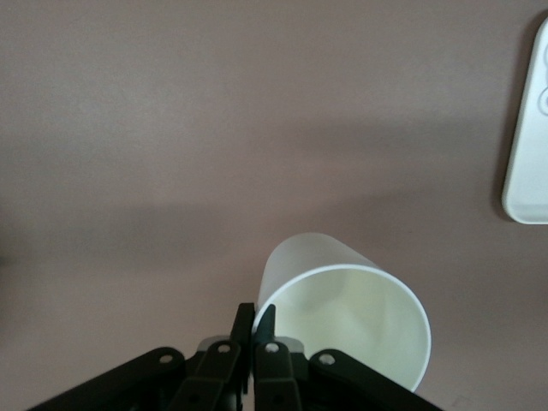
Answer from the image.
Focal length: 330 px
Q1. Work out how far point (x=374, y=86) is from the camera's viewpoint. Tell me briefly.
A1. Around 13.1 inches.

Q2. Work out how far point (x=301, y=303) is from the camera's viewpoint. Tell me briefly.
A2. Around 8.4 inches.

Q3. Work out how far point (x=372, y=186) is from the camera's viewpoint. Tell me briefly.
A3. Around 14.2 inches.

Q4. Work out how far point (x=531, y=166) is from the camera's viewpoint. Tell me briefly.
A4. Around 14.1 inches.

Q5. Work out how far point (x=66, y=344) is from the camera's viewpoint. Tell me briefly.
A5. Around 15.3 inches.

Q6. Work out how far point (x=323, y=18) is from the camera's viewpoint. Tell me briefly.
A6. Around 12.4 inches.

